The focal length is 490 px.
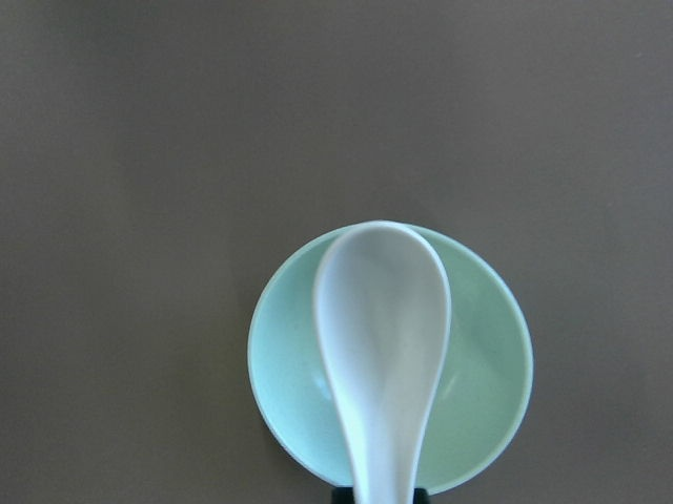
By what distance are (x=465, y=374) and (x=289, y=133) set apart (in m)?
0.17

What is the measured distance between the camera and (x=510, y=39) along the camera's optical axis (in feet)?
0.85

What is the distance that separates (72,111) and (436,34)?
0.759ft

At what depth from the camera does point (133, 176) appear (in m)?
0.30

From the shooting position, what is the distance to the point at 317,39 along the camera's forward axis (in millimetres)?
280

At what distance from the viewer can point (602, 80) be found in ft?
0.82

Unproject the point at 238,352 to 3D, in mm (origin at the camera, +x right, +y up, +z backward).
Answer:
(-61, -62, -297)

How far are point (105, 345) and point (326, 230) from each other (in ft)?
0.54

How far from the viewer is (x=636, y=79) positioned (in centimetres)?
24.8

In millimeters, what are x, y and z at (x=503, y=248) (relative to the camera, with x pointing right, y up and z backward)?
(90, 1, -265)

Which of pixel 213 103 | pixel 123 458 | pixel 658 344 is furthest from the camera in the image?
pixel 123 458

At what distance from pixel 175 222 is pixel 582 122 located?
238 mm

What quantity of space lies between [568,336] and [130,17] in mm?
319

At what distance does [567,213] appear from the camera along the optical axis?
25.8 centimetres

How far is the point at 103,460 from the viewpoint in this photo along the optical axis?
1.039 ft

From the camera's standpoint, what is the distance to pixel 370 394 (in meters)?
0.17

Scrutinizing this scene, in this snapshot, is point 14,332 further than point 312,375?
Yes

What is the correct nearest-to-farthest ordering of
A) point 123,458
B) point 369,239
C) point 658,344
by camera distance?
point 369,239, point 658,344, point 123,458

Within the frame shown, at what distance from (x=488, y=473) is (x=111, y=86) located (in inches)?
12.70

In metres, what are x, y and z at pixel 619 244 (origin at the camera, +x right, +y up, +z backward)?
(0.147, 0.003, -0.253)

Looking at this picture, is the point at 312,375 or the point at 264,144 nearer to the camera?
the point at 312,375

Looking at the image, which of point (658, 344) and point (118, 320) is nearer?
point (658, 344)

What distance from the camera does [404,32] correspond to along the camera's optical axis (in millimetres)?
269
